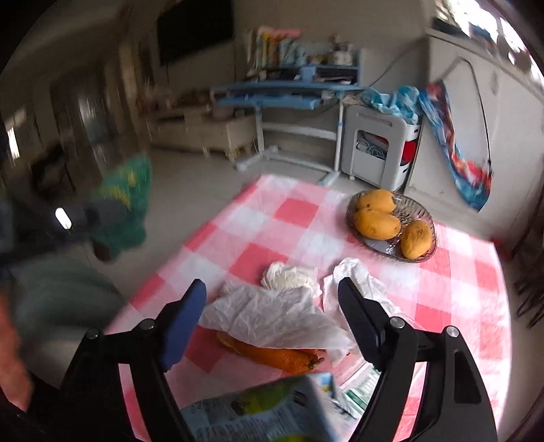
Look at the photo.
Which is further off, the surface at (375,309) or the surface at (285,254)?
The surface at (285,254)
What is the depth value of the surface at (249,118) (centimeters)? A rough figure will do.
135 cm
how far away is the surface at (221,108) from the surface at (375,309)
Measure in centimeters. A rough figure will do.
152 cm
Need depth of the surface at (263,83) from the camera. Measure in centimeters. A rough figure will do.
84 cm
Tell me how far into the scene the surface at (291,359) sits, measured from the camera. Measure in centimeters. A rough figure will do.
15 cm
Depth reading at the surface at (221,108) (centimeters)? A rough figure will do.
126 cm
Distance, the surface at (249,118) to the surface at (285,254) (centimeters)? A rough figure will do.
138 cm
Estimate the distance that separates the surface at (291,359) and the surface at (263,83). Measure in centimeters. A rough figure will do.
107 cm
